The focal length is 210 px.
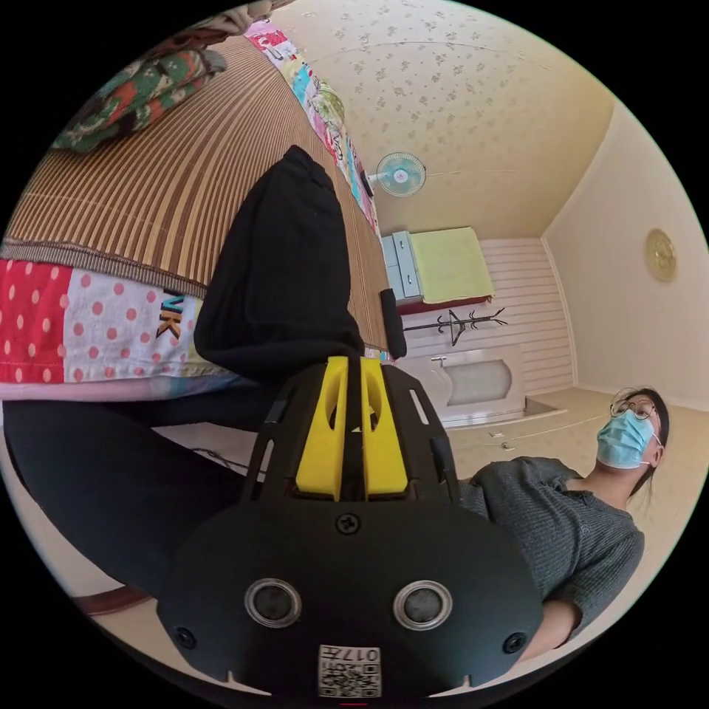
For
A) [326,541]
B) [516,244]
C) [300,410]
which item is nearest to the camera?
[326,541]

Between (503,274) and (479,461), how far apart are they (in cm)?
239.3

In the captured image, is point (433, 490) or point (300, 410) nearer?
point (433, 490)

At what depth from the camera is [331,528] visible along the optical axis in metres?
0.04

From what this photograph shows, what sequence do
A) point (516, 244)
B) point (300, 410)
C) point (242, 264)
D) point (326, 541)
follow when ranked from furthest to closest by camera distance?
1. point (516, 244)
2. point (242, 264)
3. point (300, 410)
4. point (326, 541)

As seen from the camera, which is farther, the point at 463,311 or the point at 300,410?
the point at 463,311

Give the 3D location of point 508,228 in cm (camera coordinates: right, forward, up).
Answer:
(197.8, 194.5, 176.1)

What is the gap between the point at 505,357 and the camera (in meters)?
2.27

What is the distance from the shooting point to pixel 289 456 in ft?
0.22

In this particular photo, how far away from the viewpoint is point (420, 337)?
8.427 ft

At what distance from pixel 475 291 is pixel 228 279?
100.29 inches

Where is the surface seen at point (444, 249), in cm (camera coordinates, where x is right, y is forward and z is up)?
(104.6, 214.6, 135.2)

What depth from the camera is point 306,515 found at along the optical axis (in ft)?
0.15

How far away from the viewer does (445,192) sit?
1.55 meters

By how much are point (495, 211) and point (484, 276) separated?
0.83 metres

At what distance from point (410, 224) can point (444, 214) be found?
430 mm

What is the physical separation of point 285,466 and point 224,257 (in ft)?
0.69

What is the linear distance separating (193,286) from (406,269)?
2353 mm

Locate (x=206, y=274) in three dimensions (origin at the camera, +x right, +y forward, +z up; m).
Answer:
(-0.144, 0.156, 0.085)

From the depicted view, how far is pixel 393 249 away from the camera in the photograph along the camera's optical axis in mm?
2191

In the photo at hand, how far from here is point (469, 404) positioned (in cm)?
244.4

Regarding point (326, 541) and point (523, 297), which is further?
point (523, 297)

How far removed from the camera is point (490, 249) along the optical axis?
2.22 meters
